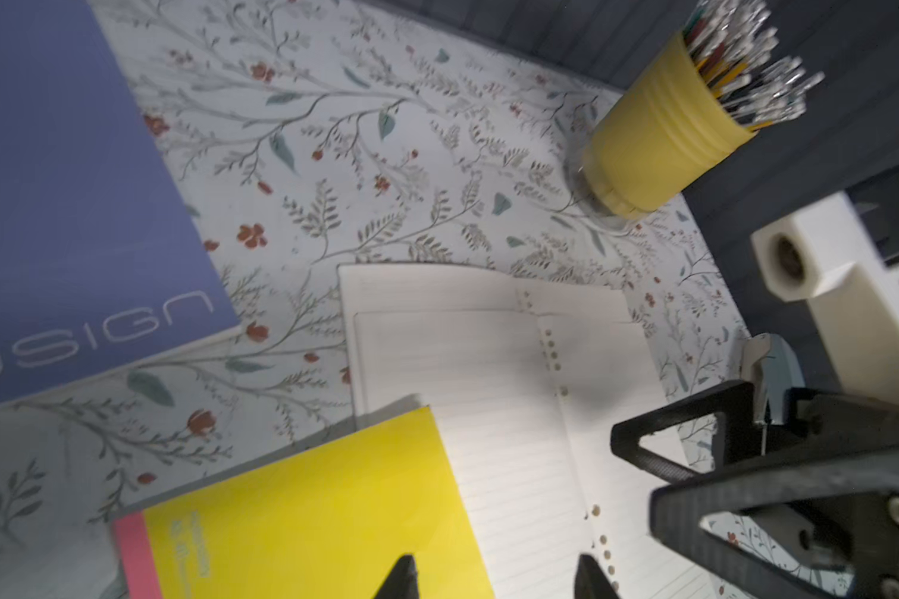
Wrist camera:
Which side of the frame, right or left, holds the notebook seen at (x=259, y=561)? Left
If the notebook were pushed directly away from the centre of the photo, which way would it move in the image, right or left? Left
